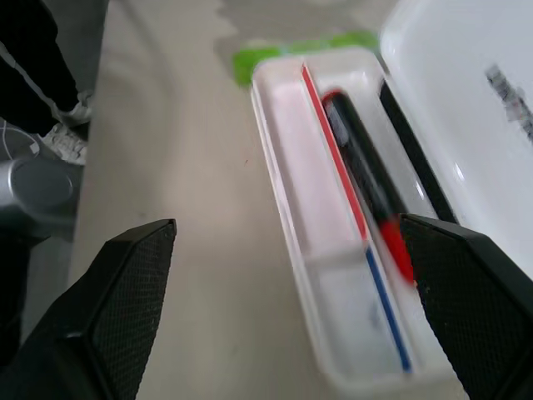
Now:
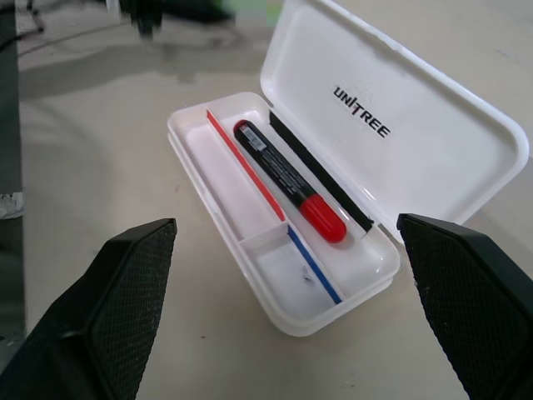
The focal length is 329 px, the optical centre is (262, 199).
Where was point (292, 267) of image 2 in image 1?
[360, 299]
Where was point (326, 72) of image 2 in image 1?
[485, 43]
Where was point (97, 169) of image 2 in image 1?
[166, 118]
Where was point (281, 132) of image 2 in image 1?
[391, 111]
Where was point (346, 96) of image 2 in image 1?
[505, 83]
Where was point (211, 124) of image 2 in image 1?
[305, 84]
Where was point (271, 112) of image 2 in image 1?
[383, 81]
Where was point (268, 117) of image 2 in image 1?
[379, 87]
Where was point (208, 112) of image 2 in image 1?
[304, 68]
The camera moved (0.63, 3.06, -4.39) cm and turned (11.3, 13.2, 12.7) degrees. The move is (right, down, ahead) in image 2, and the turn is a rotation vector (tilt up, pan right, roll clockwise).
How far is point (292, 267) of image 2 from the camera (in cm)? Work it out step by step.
Same point in image 1: (360, 299)
Lens distortion: small
Without the rotation = (360, 299) rotated by (-11.3, -13.2, -12.7) degrees = (313, 351)
Shift in y = 351 - 267 = 84 px
Pixels from centre = 351 - 199 = 152 px
Depth = (focal length * move down - pixels from centre * move ahead) / shift = (329 * 3.06 - 152 * (-4.39)) / 84 = (1006.74 - (-667.28)) / 84 = 1674.02 / 84 = 19.9 cm
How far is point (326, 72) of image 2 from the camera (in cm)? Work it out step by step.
Same point in image 1: (485, 43)
Lens distortion: small
Without the rotation = (485, 43) rotated by (-11.3, -13.2, -12.7) degrees = (352, 98)
Shift in x = 352 - 326 = 26 px
Pixels from centre = 352 - 262 = 90 px
Depth = (focal length * move right - pixels from centre * move ahead) / shift = (329 * 0.63 - 90 * (-4.39)) / 26 = (207.27 - (-395.1)) / 26 = 602.37 / 26 = 23.2 cm
